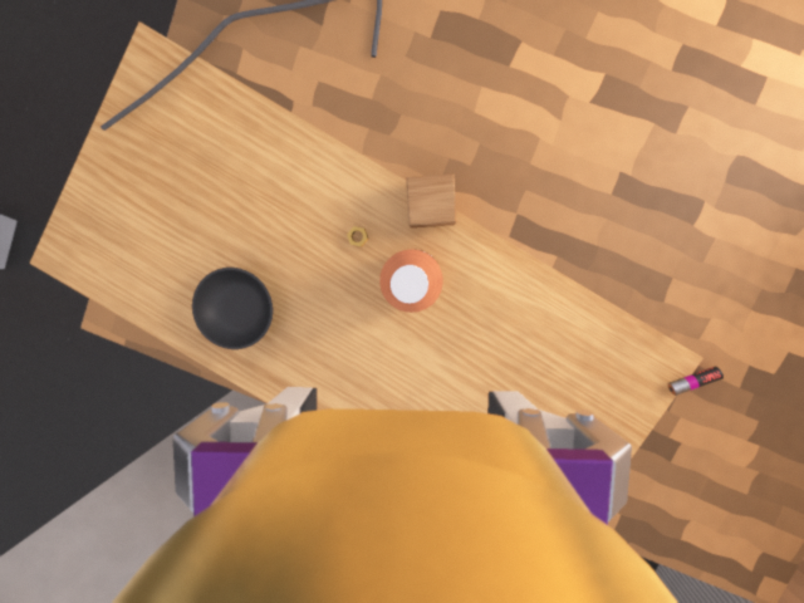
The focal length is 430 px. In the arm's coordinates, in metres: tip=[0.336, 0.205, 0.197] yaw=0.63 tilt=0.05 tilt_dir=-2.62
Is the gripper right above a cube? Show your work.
Cube: at (431, 200)
Spot straight below the gripper: (417, 311)
Gap right in the picture ≈ 0.009 m
Gap up in the picture ≈ 0.101 m
Picture right, in the arm's axes = (cos(yaw), sin(yaw)) = (cos(0.63), sin(0.63)) = (0.808, 0.589)
Picture up, in the arm's axes = (-sin(yaw), cos(yaw)) = (-0.589, 0.808)
Move = gap right × picture right + gap up × picture up = 0.009 × (0.808, 0.589) + 0.101 × (-0.589, 0.808) = (-0.052, 0.087) m
Goal = tip + move = (0.336, 0.205) + (-0.052, 0.087) = (0.284, 0.292) m
Length of the move = √((-0.052)² + 0.087²) = 0.101 m
Lined up (within 0.02 m)? 0.101 ≥ 0.02, so no
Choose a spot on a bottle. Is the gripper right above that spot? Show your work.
Bottle: at (411, 280)
Spot straight below the gripper: (417, 311)
Gap right in the picture ≈ -0.005 m
Gap up in the picture ≈ 0.029 m
Picture right, in the arm's axes = (cos(yaw), sin(yaw)) = (cos(0.63), sin(0.63)) = (0.808, 0.589)
Picture up, in the arm's axes = (-sin(yaw), cos(yaw)) = (-0.589, 0.808)
Move = gap right × picture right + gap up × picture up = -0.005 × (0.808, 0.589) + 0.029 × (-0.589, 0.808) = (-0.021, 0.020) m
Goal = tip + move = (0.336, 0.205) + (-0.021, 0.020) = (0.315, 0.225) m
Length of the move = √((-0.021)² + 0.020²) = 0.029 m
Lined up (within 0.02 m)? 0.029 ≥ 0.02, so no
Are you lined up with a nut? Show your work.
Nut: at (351, 236)
Spot straight below the gripper: (417, 311)
Gap right in the picture ≈ -0.073 m
Gap up in the picture ≈ 0.066 m
Picture right, in the arm's axes = (cos(yaw), sin(yaw)) = (cos(0.63), sin(0.63)) = (0.808, 0.589)
Picture up, in the arm's axes = (-sin(yaw), cos(yaw)) = (-0.589, 0.808)
Move = gap right × picture right + gap up × picture up = -0.073 × (0.808, 0.589) + 0.066 × (-0.589, 0.808) = (-0.098, 0.010) m
Goal = tip + move = (0.336, 0.205) + (-0.098, 0.010) = (0.238, 0.215) m
Length of the move = √((-0.098)² + 0.010²) = 0.099 m
Lined up (within 0.02 m)? 0.099 ≥ 0.02, so no
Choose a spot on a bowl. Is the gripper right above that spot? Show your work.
Bowl: at (233, 308)
Spot straight below the gripper: (417, 311)
Gap right in the picture ≈ -0.205 m
Gap up in the picture ≈ -0.014 m
Picture right, in the arm's axes = (cos(yaw), sin(yaw)) = (cos(0.63), sin(0.63)) = (0.808, 0.589)
Picture up, in the arm's axes = (-sin(yaw), cos(yaw)) = (-0.589, 0.808)
Move = gap right × picture right + gap up × picture up = -0.205 × (0.808, 0.589) + (-0.014) × (-0.589, 0.808) = (-0.157, -0.132) m
Goal = tip + move = (0.336, 0.205) + (-0.157, -0.132) = (0.179, 0.073) m
Length of the move = √((-0.157)² + (-0.132)²) = 0.205 m
Lined up (within 0.02 m)? 0.205 ≥ 0.02, so no
